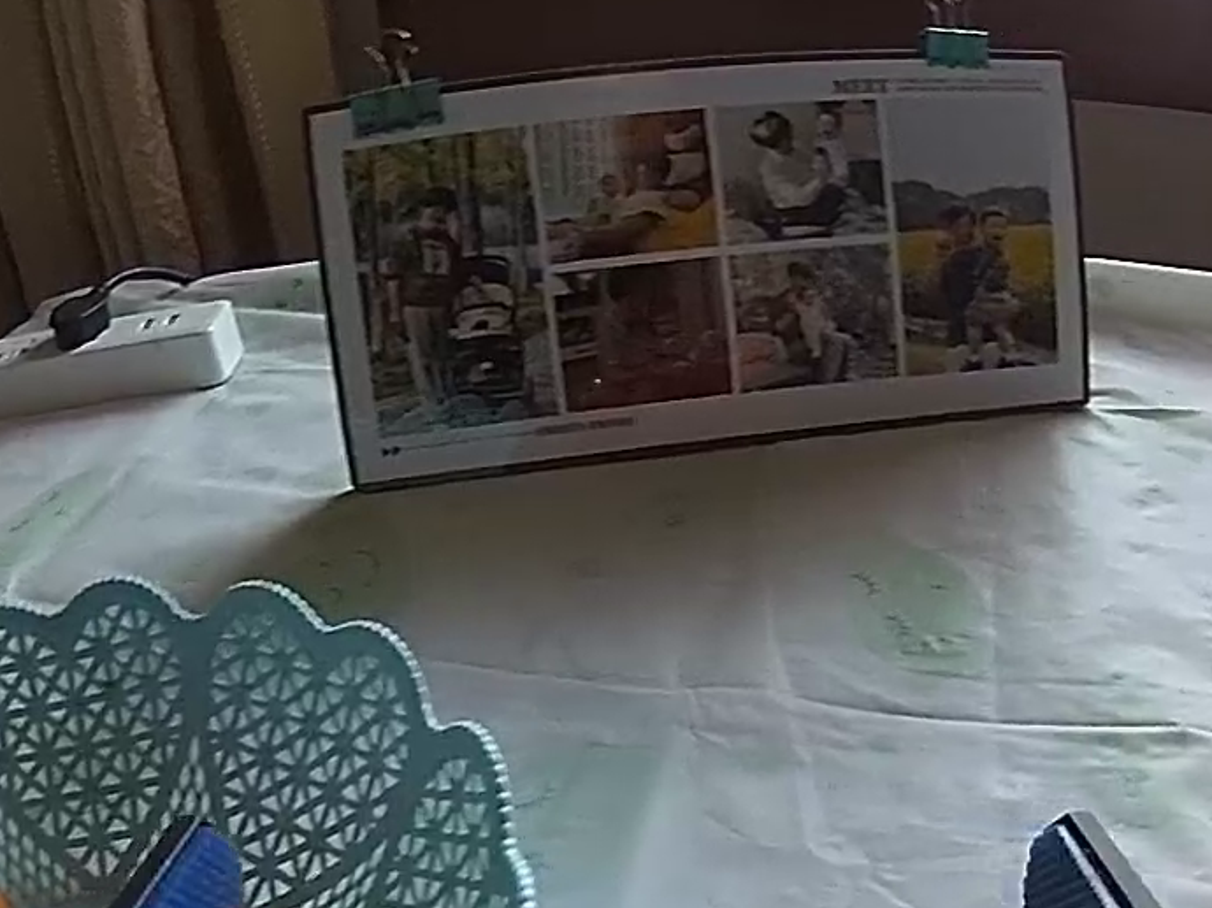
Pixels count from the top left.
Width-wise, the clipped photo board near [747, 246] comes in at 0.140 m.
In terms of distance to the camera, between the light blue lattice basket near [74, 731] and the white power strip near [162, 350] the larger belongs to the white power strip.
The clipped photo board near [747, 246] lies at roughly 0.388 m from the camera.
